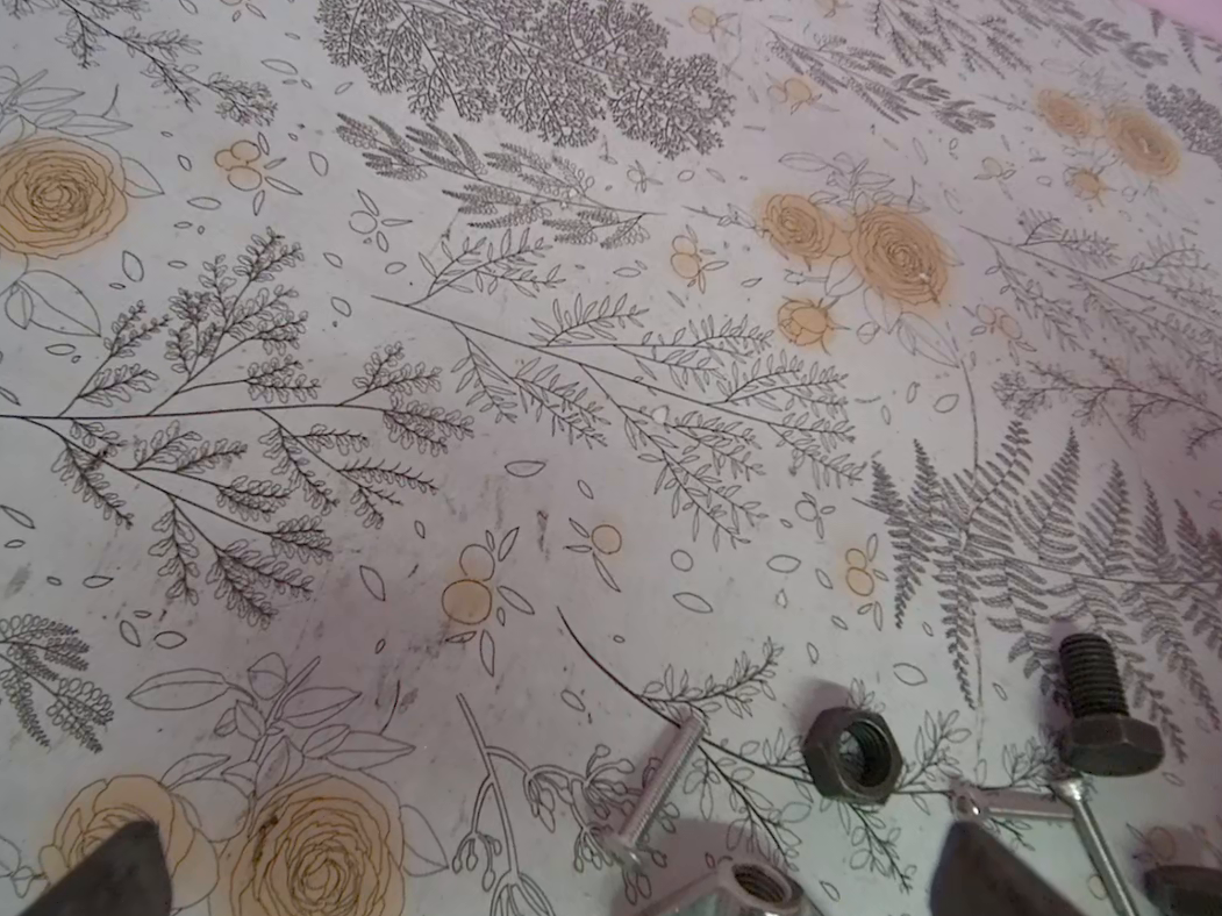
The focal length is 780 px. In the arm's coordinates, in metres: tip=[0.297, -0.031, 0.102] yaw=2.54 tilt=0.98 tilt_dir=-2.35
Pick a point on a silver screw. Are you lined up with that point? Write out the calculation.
Silver screw: at (622, 841)
Going straight down, the gripper lands at: (457, 852)
Offset right in the picture ~ 0.037 m
Offset up in the picture ~ 0.002 m
Picture right, in the arm's axes = (cos(yaw), sin(yaw)) = (cos(2.54), sin(2.54)) = (-0.824, 0.566)
Picture up, in the arm's axes = (-sin(yaw), cos(yaw)) = (-0.566, -0.824)
Move = offset right * picture right + offset up * picture up = 0.037 * (-0.824, 0.566) + 0.002 * (-0.566, -0.824) = (-0.032, 0.019) m
Goal = tip + move = (0.297, -0.031) + (-0.032, 0.019) = (0.265, -0.012) m
Length of the move = sqrt((-0.032)**2 + 0.019**2) = 0.037 m
Lined up (within 0.02 m)? 0.037 >= 0.02, so no
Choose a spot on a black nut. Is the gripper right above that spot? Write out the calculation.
Black nut: at (855, 758)
Going straight down, the gripper lands at: (457, 852)
Offset right in the picture ~ 0.103 m
Offset up in the picture ~ 0.020 m
Picture right, in the arm's axes = (cos(yaw), sin(yaw)) = (cos(2.54), sin(2.54)) = (-0.824, 0.566)
Picture up, in the arm's axes = (-sin(yaw), cos(yaw)) = (-0.566, -0.824)
Move = offset right * picture right + offset up * picture up = 0.103 * (-0.824, 0.566) + 0.020 * (-0.566, -0.824) = (-0.096, 0.042) m
Goal = tip + move = (0.297, -0.031) + (-0.096, 0.042) = (0.201, 0.011) m
Length of the move = sqrt((-0.096)**2 + 0.042**2) = 0.105 m
Lined up (within 0.02 m)? 0.105 >= 0.02, so no
